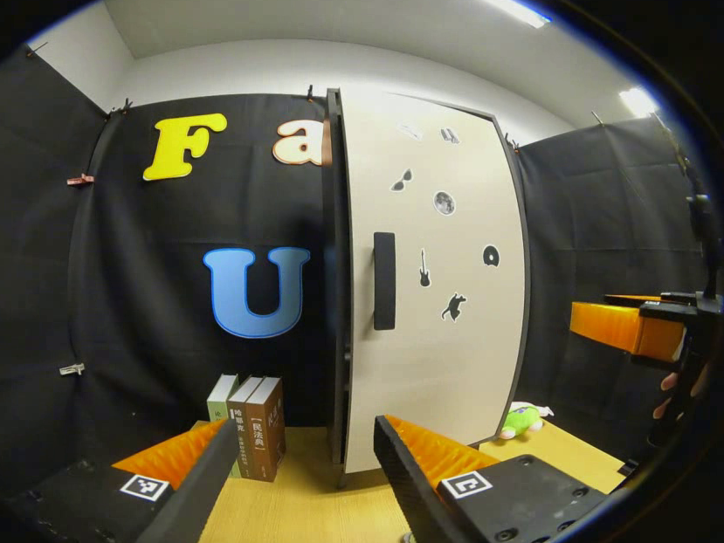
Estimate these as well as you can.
distance the surface at (435, 193) to the surface at (353, 484) = 69.8 centimeters.
the surface at (435, 193) depth from viewpoint = 43.9 centimeters.
the surface at (267, 405) depth = 46.7 centimeters.
camera-to-surface at (323, 429) distance = 72.4 centimeters.
viewer distance to the surface at (437, 305) = 42.7 centimeters.
the surface at (480, 411) range from camera = 45.1 centimeters.
distance the surface at (267, 405) to the surface at (323, 429) = 36.5 centimeters.
the surface at (437, 305) to the surface at (480, 411) straight line = 27.5 centimeters.
